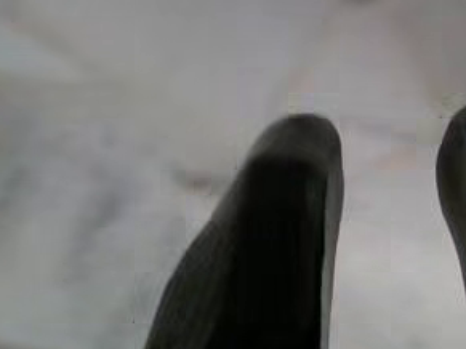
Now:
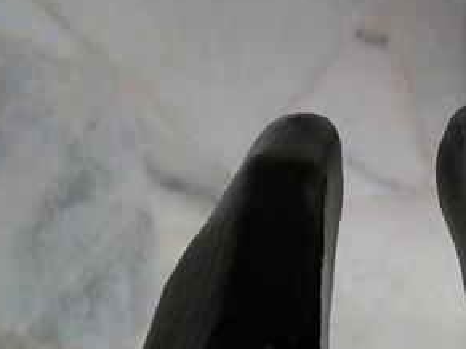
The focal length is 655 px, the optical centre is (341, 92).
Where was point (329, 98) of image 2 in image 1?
[327, 69]
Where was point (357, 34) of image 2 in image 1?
out of view
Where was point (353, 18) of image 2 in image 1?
out of view
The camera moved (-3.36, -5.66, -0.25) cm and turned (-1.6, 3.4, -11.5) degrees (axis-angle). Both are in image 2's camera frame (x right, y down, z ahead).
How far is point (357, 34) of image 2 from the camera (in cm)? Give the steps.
Same point in image 1: out of view, so can't triangulate
Depth ≈ 65.9 cm
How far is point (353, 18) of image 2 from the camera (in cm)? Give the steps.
Same point in image 1: out of view, so can't triangulate
Depth ≈ 65.8 cm
